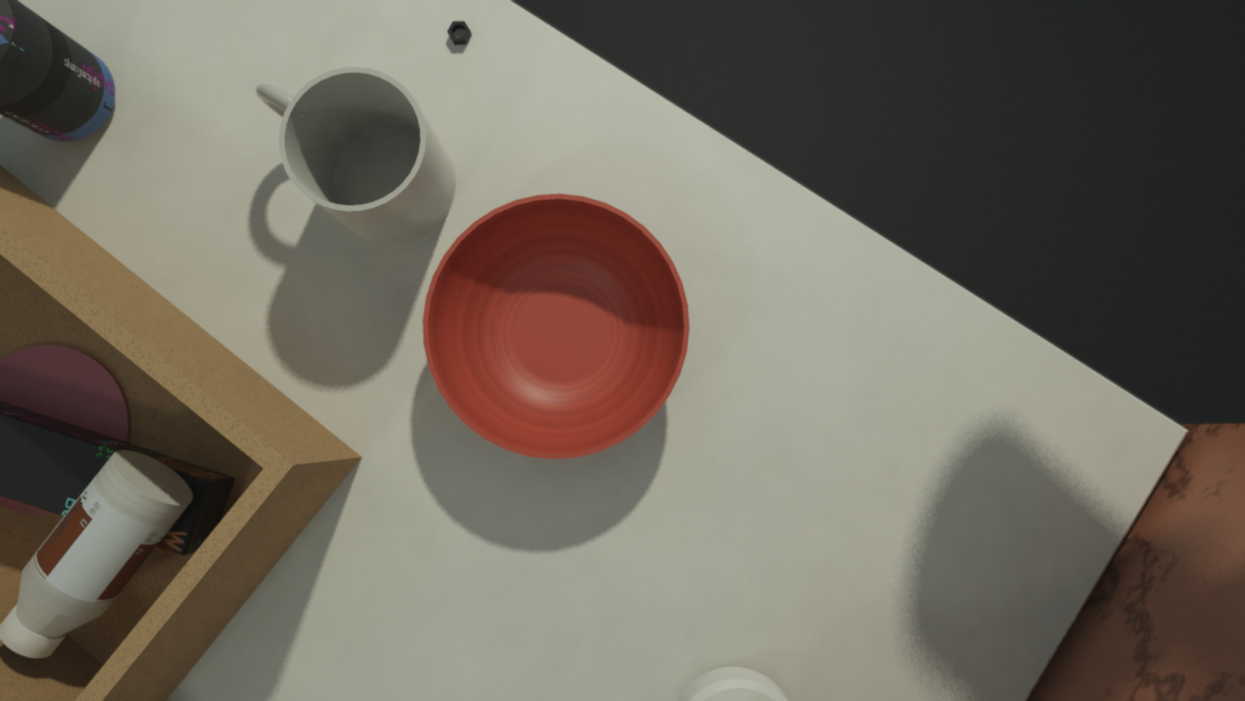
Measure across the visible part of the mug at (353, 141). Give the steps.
True size: about 10.8 cm
Edge pixels: (314, 79), (416, 239)
Size in pixels = sqrt((416 - 314)^2 + (239 - 79)^2) = 190 px
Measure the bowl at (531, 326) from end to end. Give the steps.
True size: about 15.0 cm
Edge pixels: (422, 326), (688, 326)
Size in pixels = 688 - 422 = 266 px
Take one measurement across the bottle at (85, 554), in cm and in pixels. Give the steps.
True size: about 4.6 cm
Edge pixels: (53, 529), (124, 585)
Size in pixels = sqrt((124 - 53)^2 + (585 - 529)^2) = 90 px
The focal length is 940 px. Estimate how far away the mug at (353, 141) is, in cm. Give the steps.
Depth = focal length * true size / size in pixels = 940 * 10.8 / 190 = 53.4 cm
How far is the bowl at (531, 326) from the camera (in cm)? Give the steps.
Depth = focal length * true size / size in pixels = 940 * 15.0 / 266 = 53.0 cm
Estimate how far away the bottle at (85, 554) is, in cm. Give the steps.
Depth = focal length * true size / size in pixels = 940 * 4.6 / 90 = 48.0 cm
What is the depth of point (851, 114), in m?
1.53
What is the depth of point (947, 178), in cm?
152.2
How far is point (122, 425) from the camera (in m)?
0.57
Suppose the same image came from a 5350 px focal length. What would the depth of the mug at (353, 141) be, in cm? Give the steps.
Depth = focal length * true size / size in pixels = 5350 * 10.8 / 190 = 304.1 cm
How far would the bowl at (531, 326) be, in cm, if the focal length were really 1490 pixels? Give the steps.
Depth = focal length * true size / size in pixels = 1490 * 15.0 / 266 = 84.0 cm
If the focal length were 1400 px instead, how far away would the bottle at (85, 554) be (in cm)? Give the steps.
Depth = focal length * true size / size in pixels = 1400 * 4.6 / 90 = 71.6 cm
